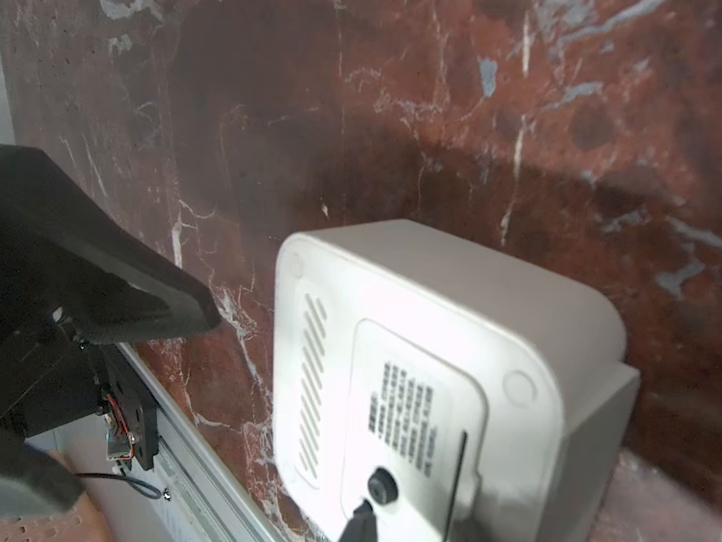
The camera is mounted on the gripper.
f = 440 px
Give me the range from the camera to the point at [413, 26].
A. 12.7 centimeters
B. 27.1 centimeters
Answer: A
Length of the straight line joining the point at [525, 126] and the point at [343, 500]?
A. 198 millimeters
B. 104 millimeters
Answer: B
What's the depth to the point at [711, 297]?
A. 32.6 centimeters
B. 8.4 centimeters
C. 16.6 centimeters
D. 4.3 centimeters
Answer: B
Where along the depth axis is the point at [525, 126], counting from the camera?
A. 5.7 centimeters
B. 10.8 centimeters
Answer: B
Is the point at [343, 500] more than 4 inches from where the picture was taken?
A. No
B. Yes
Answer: B
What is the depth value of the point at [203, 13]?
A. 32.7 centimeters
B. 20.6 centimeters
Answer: B
